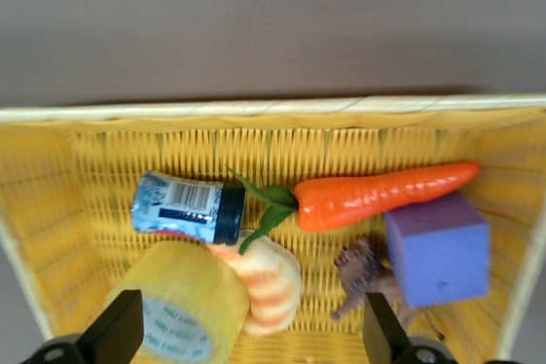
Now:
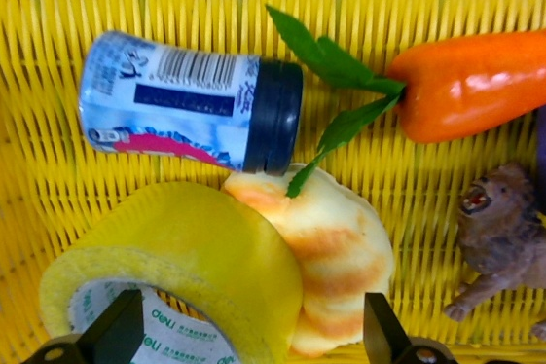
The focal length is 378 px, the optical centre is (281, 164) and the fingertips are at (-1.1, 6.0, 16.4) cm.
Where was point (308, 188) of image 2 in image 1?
[250, 248]
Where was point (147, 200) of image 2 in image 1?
[162, 252]
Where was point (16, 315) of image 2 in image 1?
[83, 307]
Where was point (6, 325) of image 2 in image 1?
[78, 313]
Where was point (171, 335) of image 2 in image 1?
[174, 322]
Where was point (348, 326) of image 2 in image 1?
[274, 322]
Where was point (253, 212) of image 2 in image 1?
[220, 261]
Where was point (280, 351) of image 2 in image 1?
[231, 335]
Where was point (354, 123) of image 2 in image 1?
[275, 217]
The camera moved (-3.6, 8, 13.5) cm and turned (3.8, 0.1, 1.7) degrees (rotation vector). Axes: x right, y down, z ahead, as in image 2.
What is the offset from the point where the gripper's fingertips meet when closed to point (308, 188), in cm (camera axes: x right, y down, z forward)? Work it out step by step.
In image 1: (250, 248)
Lens distortion: small
Without the rotation = (250, 248) rotated by (-3.8, -0.1, -1.7) degrees = (252, 276)
Parallax in y = 276 - 188 = 88 px
Pixels from centre = 276 - 164 = 112 px
Depth = (focal length * move down - pixels from centre * move ahead) / parallax = (378 * 8 - 112 * 13.5) / 88 = (3024 - 1512) / 88 = 1512 / 88 = 17.2 cm
Right of the camera = (x - centre x) * depth / focal length = (308 - 281) * 17.2 / 378 = 1.2 cm
Down from the camera = (y - centre y) * depth / focal length = (188 - 164) * 17.2 / 378 = 1.1 cm
Offset = (right, down, depth) - fingertips = (1.2, 1.1, 17.2) - (-1.1, 6.0, 16.4) = (2.3, -4.9, 0.8) cm
Would closing now pinch that exact spot? no
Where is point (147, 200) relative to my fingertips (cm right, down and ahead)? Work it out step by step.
In image 1: (162, 252)
Lens distortion: small
Without the rotation = (162, 252) rotated by (-3.8, -0.1, -1.7) degrees = (162, 283)
Parallax in y = 283 - 200 = 83 px
Pixels from centre = 283 - 164 = 119 px
Depth = (focal length * move down - pixels from centre * move ahead) / parallax = (378 * 8 - 119 * 13.5) / 83 = (3024 - 1606.5) / 83 = 1417.5 / 83 = 17.1 cm
Right of the camera = (x - centre x) * depth / focal length = (147 - 281) * 17.1 / 378 = -6.1 cm
Down from the camera = (y - centre y) * depth / focal length = (200 - 164) * 17.1 / 378 = 1.6 cm
Offset = (right, down, depth) - fingertips = (-6.1, 1.6, 17.1) - (-1.1, 6.0, 16.4) = (-5.0, -4.4, 0.7) cm
Would closing now pinch that exact spot? no
